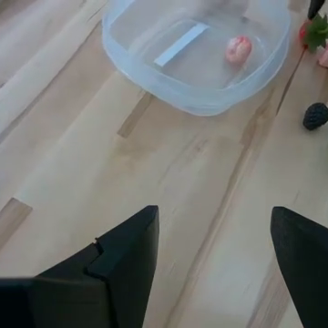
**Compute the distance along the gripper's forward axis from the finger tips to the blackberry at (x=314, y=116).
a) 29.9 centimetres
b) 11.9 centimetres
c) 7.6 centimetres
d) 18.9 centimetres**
d

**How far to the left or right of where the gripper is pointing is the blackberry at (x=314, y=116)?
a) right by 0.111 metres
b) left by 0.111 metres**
a

